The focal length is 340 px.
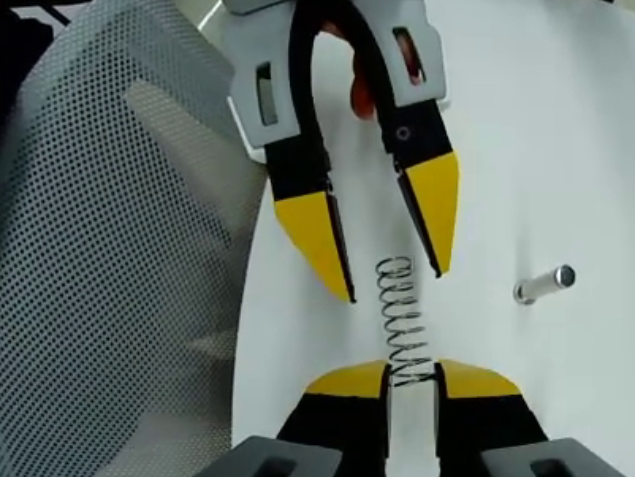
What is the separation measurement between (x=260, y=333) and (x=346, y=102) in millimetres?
186

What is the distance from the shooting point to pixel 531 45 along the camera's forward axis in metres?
0.240

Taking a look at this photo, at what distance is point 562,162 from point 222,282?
293 mm

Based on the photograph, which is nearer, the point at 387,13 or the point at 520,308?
the point at 387,13

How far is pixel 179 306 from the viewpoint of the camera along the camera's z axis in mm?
238

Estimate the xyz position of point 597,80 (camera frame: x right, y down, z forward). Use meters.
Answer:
(0.262, -0.156, 0.213)

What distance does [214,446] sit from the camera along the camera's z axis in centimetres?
22.4

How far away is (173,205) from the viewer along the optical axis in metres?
0.230

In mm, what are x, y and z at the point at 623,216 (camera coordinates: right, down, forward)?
(226, -14, 174)

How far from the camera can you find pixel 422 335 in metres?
0.189

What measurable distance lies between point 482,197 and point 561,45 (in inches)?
8.55

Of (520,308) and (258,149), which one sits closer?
(258,149)

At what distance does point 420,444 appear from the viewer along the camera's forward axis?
168mm

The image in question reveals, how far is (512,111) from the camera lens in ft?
0.726

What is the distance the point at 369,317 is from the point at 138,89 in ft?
0.680

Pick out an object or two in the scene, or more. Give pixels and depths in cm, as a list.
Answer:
- spring [399,319]: 19.3 cm

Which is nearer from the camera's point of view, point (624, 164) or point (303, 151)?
point (303, 151)

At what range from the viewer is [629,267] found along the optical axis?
16.3cm
